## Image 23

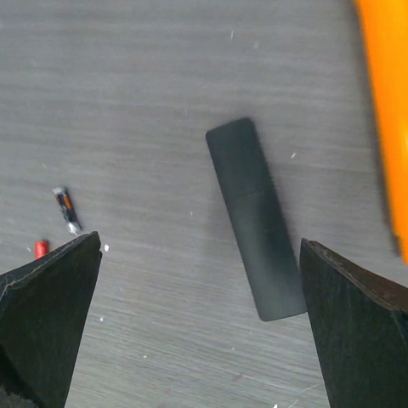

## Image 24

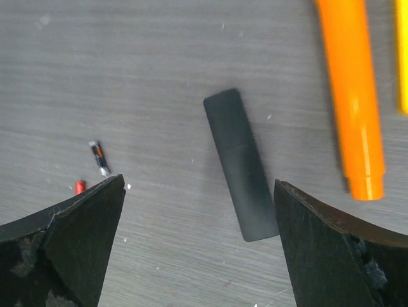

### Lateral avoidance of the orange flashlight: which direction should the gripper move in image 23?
left

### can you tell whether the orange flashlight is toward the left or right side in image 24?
right

